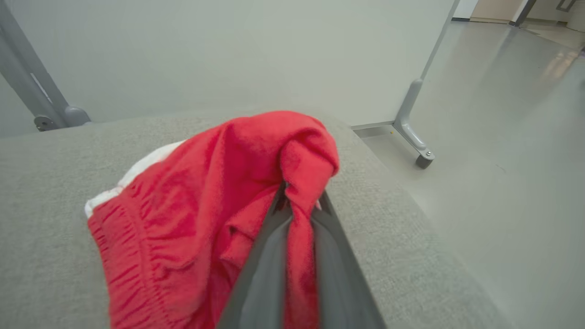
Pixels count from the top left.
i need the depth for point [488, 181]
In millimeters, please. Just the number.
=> 766
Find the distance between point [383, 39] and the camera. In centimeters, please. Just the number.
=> 62.8
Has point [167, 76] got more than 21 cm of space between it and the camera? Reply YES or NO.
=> YES
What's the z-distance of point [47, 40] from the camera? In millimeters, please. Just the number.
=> 395
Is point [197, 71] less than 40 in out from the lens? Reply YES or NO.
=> YES
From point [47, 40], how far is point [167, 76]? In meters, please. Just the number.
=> 0.212
